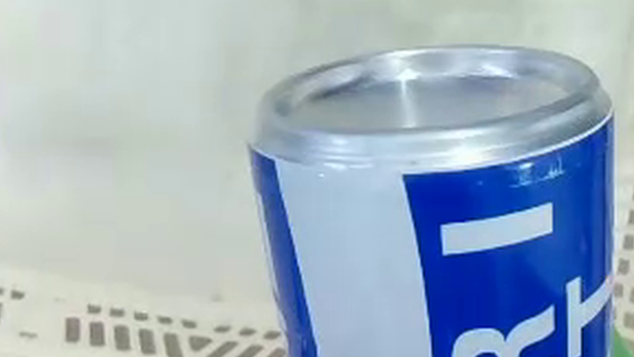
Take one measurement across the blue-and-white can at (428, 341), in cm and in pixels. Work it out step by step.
True size ~ 4.5 cm
Edges: (286, 345), (610, 338)
Size in pixels = sqrt((610 - 286)**2 + (345 - 338)**2) = 324 px
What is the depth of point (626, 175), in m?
0.364
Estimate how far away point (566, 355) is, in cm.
10.1
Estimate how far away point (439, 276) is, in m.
0.093
